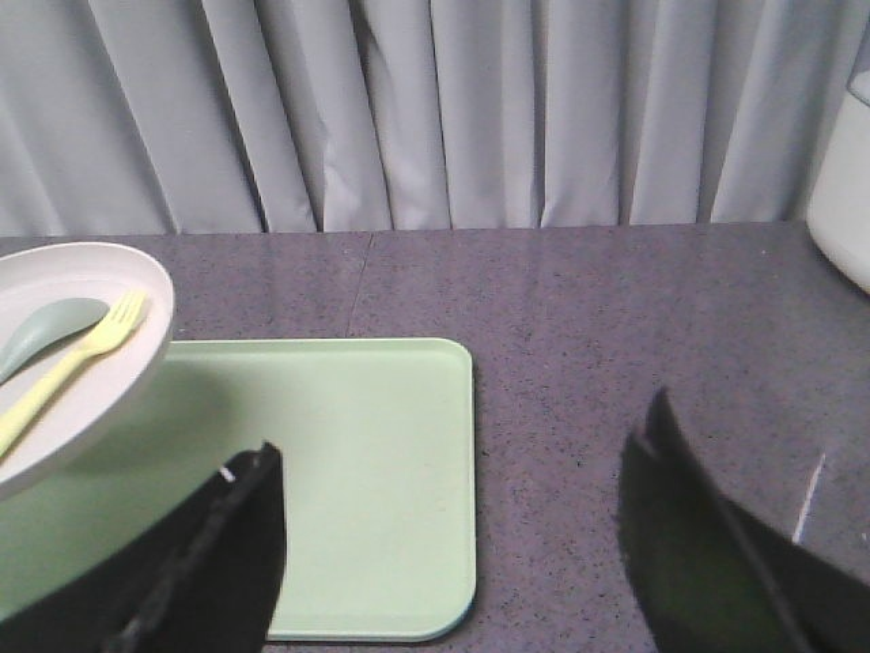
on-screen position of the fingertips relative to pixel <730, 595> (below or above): above
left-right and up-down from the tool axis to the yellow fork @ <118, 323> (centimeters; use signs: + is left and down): 20.7, 9.0
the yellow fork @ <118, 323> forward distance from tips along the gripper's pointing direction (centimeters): 30.6
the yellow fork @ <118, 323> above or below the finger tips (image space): above
